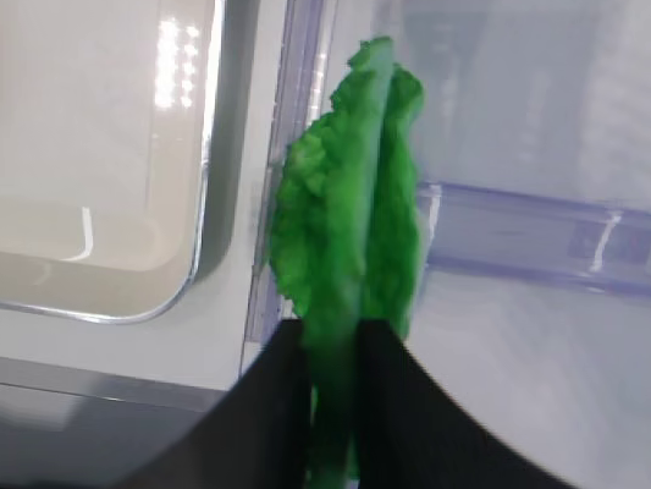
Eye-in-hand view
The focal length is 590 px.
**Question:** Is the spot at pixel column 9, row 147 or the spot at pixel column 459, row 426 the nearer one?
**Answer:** The spot at pixel column 459, row 426.

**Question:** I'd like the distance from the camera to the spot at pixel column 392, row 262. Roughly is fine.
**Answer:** It's about 13 centimeters away.

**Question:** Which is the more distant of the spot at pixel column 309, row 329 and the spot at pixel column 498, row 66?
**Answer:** The spot at pixel column 498, row 66 is the farther one.

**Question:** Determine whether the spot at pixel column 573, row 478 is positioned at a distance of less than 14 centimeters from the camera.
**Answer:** No.

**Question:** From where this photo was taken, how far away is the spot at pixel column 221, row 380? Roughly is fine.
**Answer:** The camera is 25 centimeters from the spot at pixel column 221, row 380.

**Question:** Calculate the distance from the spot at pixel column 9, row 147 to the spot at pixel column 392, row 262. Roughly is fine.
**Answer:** It's about 16 centimeters.

